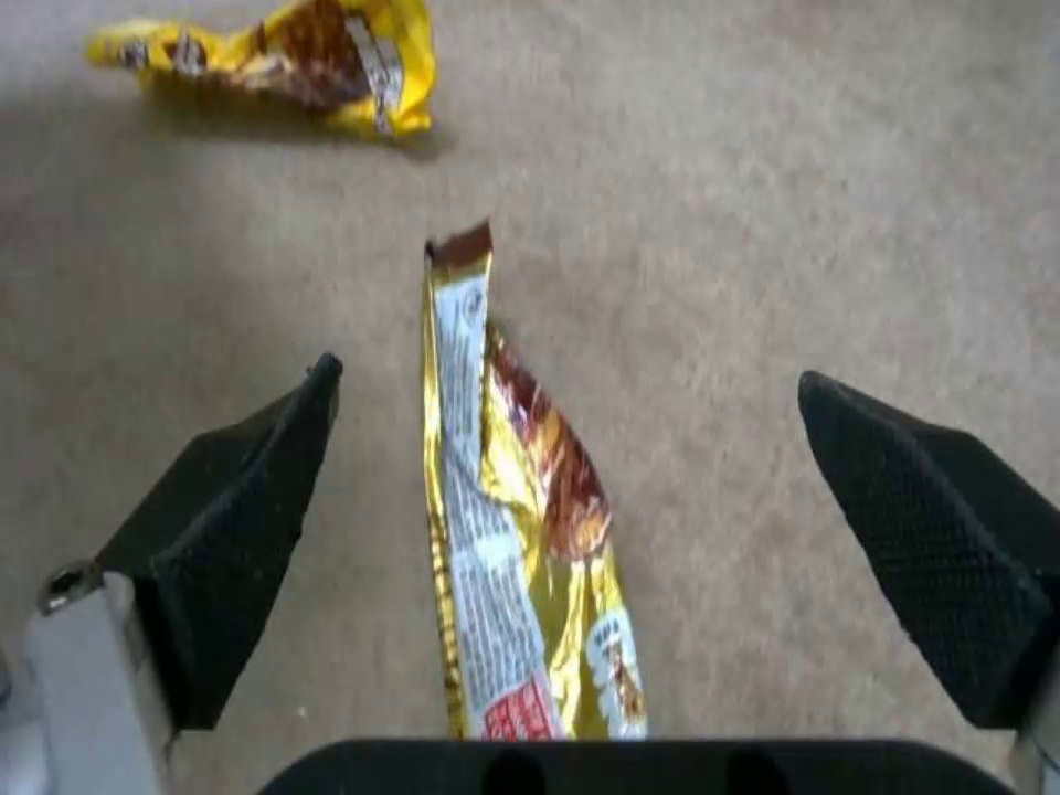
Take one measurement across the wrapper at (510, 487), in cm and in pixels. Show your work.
Real size ≈ 7.1 cm
Opposite edges: (426, 497), (596, 477)
Apparent size = √((596 - 426)² + (497 - 477)²) = 171 px
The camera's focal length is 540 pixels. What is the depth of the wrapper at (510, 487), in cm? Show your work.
Distance = focal length × real size / apparent size = 540 × 7.1 / 171 = 22.4 cm
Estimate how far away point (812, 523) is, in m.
0.24
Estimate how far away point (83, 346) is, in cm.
24.5
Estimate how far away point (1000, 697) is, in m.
0.07
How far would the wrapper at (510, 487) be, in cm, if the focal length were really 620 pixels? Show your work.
Distance = focal length × real size / apparent size = 620 × 7.1 / 171 = 25.7 cm
